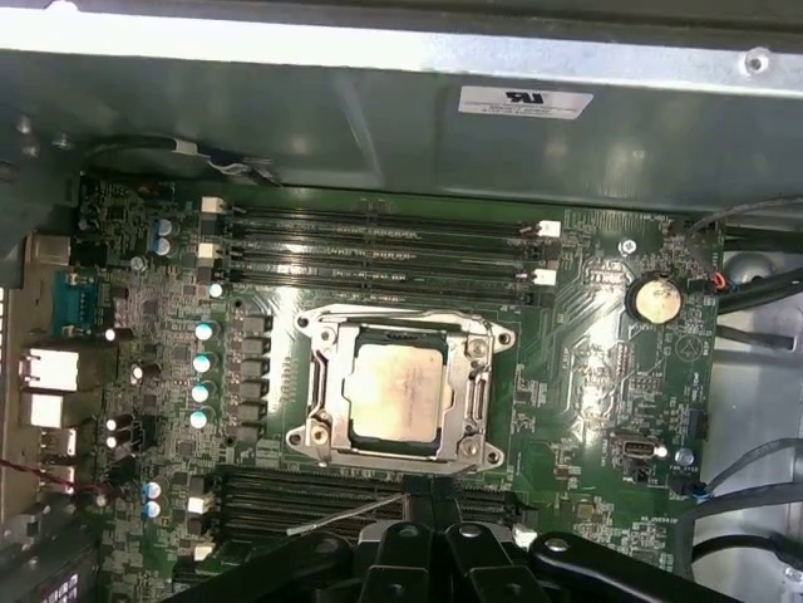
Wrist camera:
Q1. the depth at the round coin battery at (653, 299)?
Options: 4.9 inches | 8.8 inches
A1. 8.8 inches

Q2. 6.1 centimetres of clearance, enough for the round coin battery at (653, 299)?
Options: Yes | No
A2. Yes

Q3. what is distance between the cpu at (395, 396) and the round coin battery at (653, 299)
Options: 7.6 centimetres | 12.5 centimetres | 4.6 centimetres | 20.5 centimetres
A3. 12.5 centimetres

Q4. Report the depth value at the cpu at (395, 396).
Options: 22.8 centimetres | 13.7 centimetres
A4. 22.8 centimetres

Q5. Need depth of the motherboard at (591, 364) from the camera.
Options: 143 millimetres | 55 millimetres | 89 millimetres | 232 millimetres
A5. 232 millimetres

